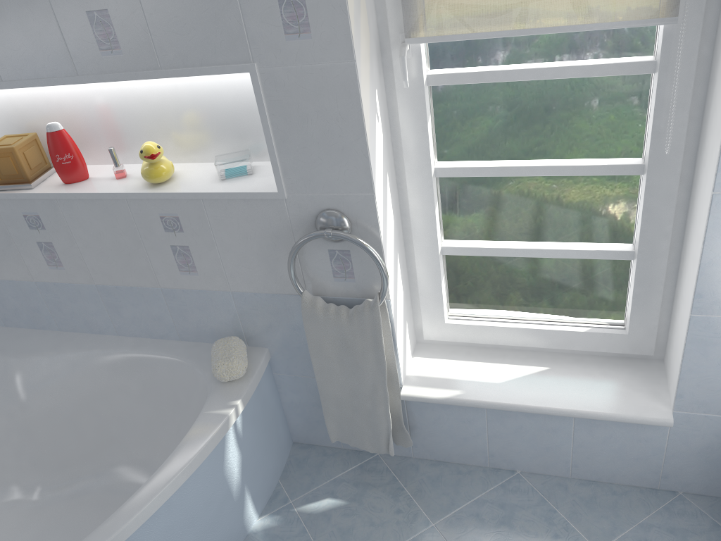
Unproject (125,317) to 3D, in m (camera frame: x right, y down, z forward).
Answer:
(-0.80, 0.16, 2.12)

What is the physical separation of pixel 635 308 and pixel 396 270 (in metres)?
0.69

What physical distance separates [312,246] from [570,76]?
2.57 ft

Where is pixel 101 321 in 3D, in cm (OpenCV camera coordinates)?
(-90, 18, 216)

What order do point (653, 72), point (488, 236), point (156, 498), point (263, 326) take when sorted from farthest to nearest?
point (263, 326) → point (488, 236) → point (156, 498) → point (653, 72)

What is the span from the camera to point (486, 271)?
6.11 ft

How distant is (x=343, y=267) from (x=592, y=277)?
0.71 metres

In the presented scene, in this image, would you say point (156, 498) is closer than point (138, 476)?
Yes

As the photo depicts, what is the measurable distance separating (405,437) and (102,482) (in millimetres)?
1077

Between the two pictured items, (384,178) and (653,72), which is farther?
(384,178)

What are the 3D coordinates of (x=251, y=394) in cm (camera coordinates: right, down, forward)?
(-33, 38, 188)

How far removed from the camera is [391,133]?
5.58 feet

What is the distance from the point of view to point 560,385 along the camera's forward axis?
1846 mm

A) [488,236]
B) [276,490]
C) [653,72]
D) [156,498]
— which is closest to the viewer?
[653,72]

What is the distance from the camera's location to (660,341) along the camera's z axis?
184 centimetres

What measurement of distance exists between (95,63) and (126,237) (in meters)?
0.53

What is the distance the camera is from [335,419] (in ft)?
6.64

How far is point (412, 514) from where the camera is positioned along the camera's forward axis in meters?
1.94

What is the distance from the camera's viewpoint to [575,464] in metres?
1.93

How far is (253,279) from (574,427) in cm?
104

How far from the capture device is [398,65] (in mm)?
1570

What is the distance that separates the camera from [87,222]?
191cm
